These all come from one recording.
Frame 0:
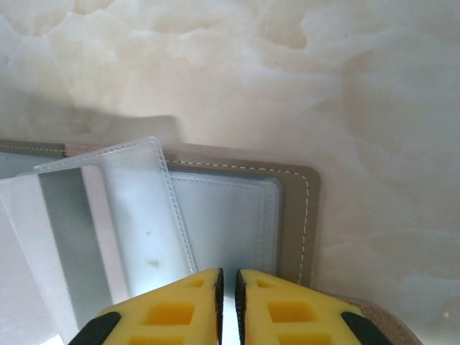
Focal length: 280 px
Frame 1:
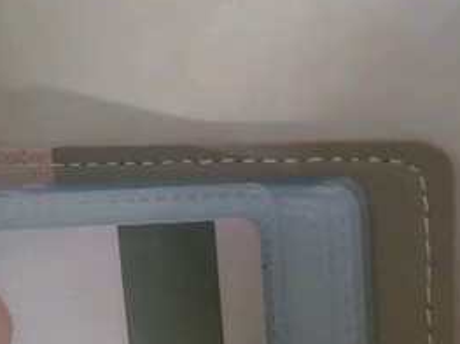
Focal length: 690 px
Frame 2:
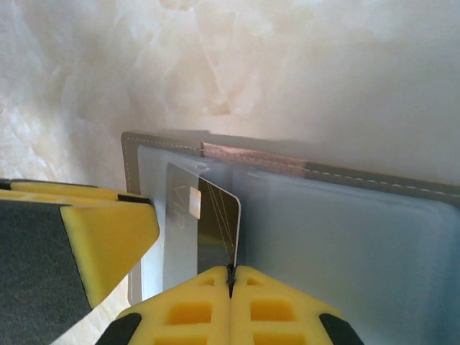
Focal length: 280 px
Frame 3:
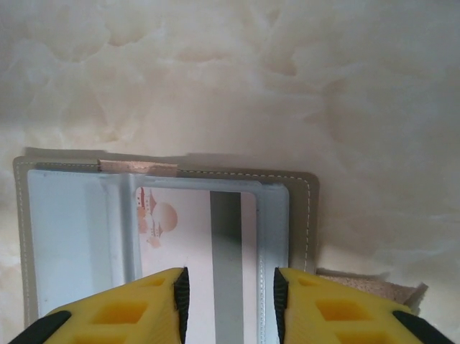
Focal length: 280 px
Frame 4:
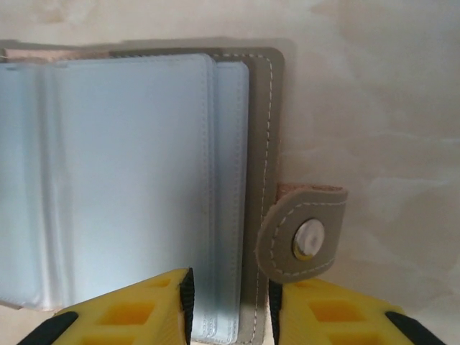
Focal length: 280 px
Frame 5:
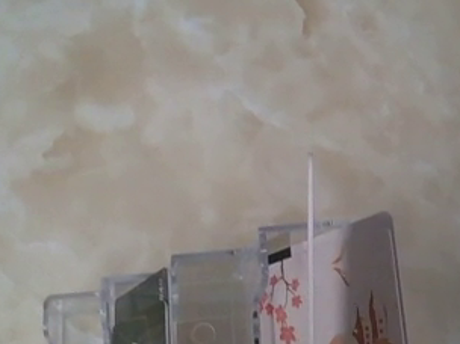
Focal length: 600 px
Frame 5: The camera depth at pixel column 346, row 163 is twenty-six centimetres.
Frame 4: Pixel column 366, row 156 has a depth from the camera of nine centimetres.
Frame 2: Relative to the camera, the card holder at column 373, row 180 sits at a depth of eight centimetres.
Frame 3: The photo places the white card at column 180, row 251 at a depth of twelve centimetres.
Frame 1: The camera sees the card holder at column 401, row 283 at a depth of nine centimetres.
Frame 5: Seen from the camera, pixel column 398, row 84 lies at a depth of twenty-seven centimetres.
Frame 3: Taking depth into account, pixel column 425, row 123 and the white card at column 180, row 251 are ten centimetres apart.
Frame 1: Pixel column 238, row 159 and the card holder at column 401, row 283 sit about three centimetres from each other.
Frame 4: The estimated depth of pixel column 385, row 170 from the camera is nine centimetres.
